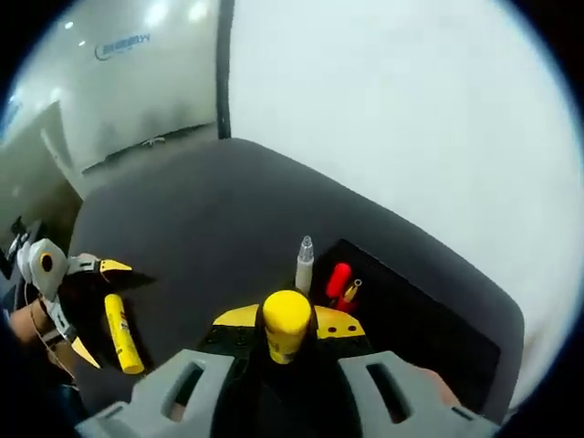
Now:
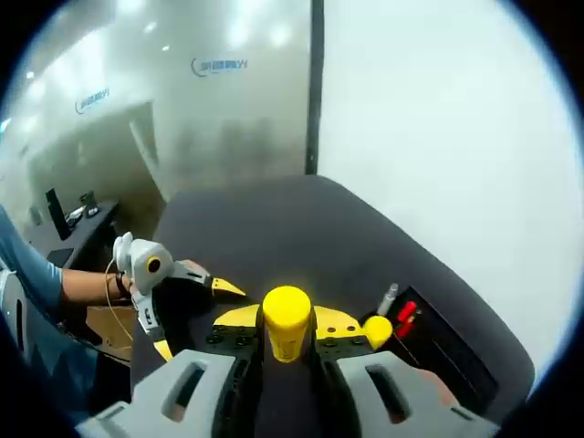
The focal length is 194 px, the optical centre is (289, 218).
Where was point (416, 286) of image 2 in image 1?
[350, 237]
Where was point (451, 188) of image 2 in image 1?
[378, 122]
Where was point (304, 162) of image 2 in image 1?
[217, 128]
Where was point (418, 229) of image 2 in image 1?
[346, 174]
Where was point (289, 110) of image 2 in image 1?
[196, 77]
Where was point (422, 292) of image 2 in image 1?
[361, 244]
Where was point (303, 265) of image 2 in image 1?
[212, 237]
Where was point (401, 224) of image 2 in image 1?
[326, 172]
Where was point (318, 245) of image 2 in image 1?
[228, 209]
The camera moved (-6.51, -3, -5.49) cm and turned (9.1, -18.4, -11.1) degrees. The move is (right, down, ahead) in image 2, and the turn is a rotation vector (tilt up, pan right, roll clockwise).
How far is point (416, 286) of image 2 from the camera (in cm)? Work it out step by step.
Match in image 1: (350, 237)
Lens distortion: too large to triangulate
Depth ≈ 32.8 cm
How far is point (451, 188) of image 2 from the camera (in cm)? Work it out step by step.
Match in image 1: (378, 122)
Lens distortion: too large to triangulate
Depth ≈ 33.8 cm
